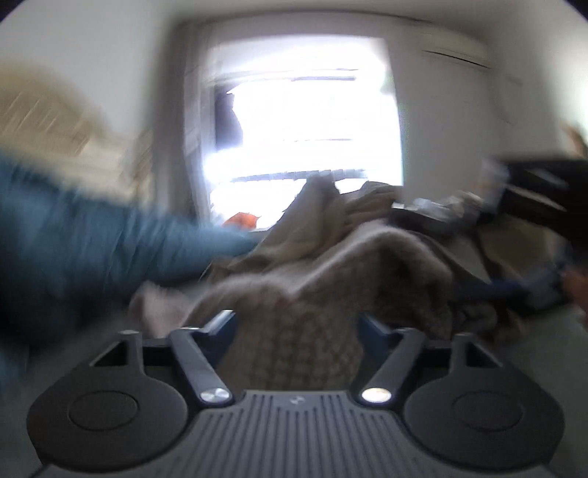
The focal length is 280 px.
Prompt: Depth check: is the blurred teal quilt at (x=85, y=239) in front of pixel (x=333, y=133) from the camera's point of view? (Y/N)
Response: Y

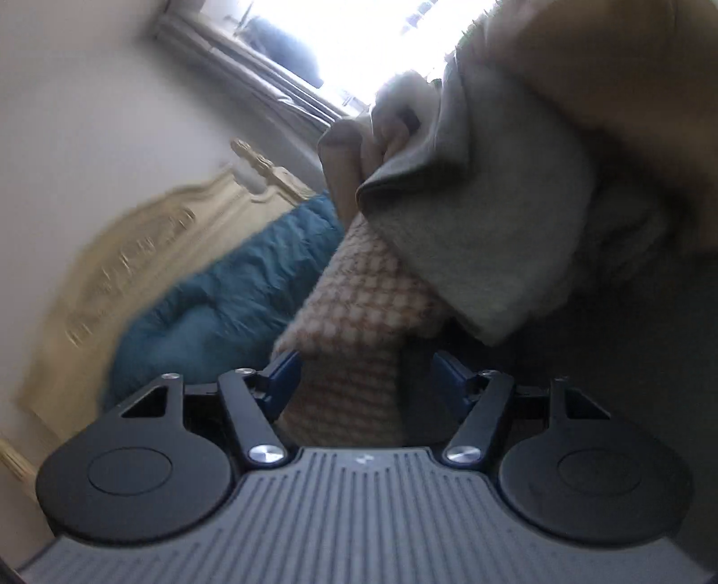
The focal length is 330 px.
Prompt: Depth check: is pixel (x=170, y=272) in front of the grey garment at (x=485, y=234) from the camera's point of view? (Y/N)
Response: N

